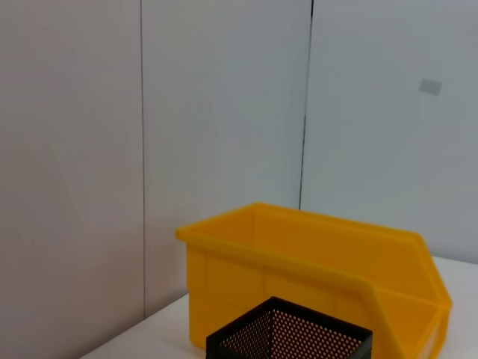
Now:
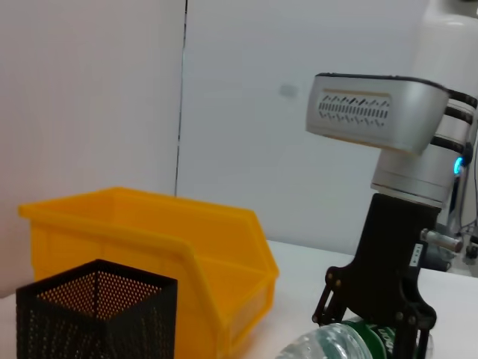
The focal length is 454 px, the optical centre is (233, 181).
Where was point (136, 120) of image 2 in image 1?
[264, 128]
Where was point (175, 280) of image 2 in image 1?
[371, 331]
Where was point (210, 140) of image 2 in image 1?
[338, 143]
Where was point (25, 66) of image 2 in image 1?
[169, 84]
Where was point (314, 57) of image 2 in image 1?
[461, 46]
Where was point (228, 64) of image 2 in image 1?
[358, 61]
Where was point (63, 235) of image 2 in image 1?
[221, 260]
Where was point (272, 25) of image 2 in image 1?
[411, 14]
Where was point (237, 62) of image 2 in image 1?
[369, 58]
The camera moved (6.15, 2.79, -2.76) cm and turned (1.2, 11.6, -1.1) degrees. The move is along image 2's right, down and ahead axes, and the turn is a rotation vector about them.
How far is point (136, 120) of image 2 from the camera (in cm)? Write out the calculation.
Match in image 1: (264, 128)
Lens distortion: small
Corrected for the turn = (264, 128) rotated by (-1.2, -11.6, 1.1) degrees = (173, 137)
Shift in x = 173 - 136 = 37 px
Pixels from centre = 173 - 233 = -60 px
Depth = (focal length * move right - pixels from centre * move ahead) / shift = (454 * 6.15 - (-60) * (-2.76)) / 37 = (2792.1 - 165.6) / 37 = 2626.5 / 37 = 71.0 cm
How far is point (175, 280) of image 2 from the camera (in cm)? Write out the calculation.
Match in image 1: (371, 331)
Lens distortion: small
Corrected for the turn = (371, 331) rotated by (-1.2, -11.6, 1.1) degrees = (273, 337)
Shift in x = 273 - 175 = 98 px
Pixels from centre = 273 - 233 = 40 px
Depth = (focal length * move right - pixels from centre * move ahead) / shift = (454 * 6.15 - 40 * (-2.76)) / 98 = (2792.1 - (-110.4)) / 98 = 2902.5 / 98 = 29.6 cm
